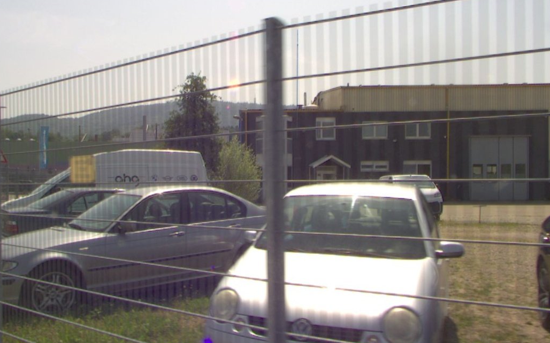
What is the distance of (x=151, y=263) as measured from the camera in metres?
6.23

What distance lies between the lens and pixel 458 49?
183cm

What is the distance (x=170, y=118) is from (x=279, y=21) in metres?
40.6

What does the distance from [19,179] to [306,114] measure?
121 ft

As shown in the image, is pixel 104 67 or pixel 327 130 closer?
pixel 327 130

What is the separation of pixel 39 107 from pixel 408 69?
2304 millimetres

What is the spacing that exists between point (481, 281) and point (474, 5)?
7.43m

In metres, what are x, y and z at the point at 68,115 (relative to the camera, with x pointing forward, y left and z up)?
(2.98, 1.21, 0.32)

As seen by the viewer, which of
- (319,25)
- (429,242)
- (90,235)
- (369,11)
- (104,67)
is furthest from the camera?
(90,235)

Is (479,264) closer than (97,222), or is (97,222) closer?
(97,222)

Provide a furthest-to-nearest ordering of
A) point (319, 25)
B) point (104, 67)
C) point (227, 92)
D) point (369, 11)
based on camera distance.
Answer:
point (104, 67)
point (227, 92)
point (319, 25)
point (369, 11)

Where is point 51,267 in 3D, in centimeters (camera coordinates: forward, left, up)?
(545, 242, -100)

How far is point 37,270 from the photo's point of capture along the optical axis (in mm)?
5372

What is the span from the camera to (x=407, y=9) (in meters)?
1.90

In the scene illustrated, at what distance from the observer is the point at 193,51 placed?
2.36 m

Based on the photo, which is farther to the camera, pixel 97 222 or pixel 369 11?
pixel 97 222

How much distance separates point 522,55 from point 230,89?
109 centimetres

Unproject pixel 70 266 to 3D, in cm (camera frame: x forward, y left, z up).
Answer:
(590, 239, -107)

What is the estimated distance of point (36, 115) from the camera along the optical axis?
3.24 m

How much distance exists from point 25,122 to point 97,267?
9.60 ft

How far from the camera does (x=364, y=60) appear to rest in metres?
1.99

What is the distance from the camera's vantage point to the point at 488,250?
12725 millimetres

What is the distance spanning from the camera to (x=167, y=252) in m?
6.33
